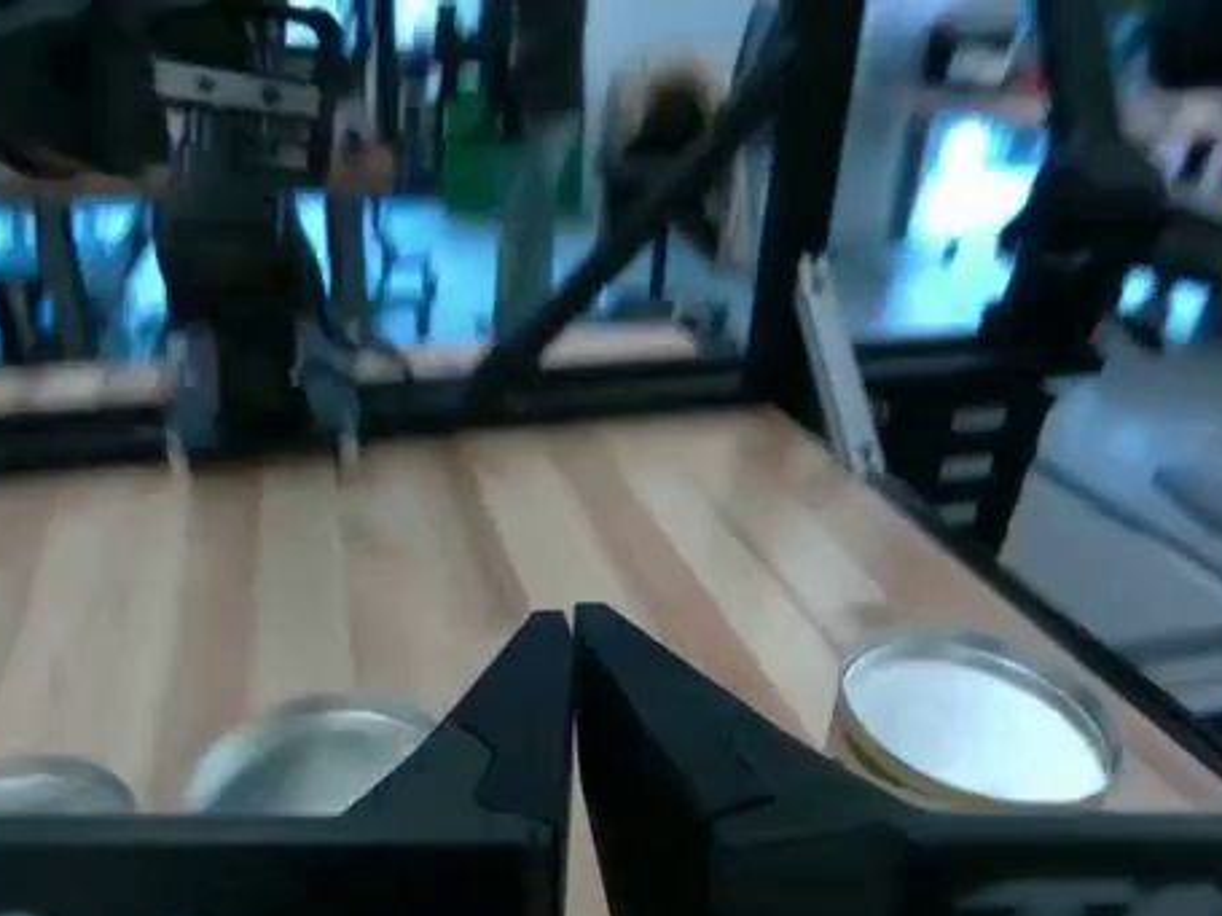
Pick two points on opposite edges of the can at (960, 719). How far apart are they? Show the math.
Actual size ≈ 6.9 cm
Opposite edges: (833, 719), (1107, 719)
Size in pixels = 1107 - 833 = 274 px
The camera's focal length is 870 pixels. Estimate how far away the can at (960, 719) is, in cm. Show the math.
Distance = focal length * actual size / size in pixels = 870 * 6.9 / 274 = 21.9 cm
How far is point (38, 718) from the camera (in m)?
0.360
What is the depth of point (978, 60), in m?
3.298
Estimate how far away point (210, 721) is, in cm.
36.0
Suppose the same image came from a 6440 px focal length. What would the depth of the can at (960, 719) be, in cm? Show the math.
Distance = focal length * actual size / size in pixels = 6440 * 6.9 / 274 = 162.2 cm
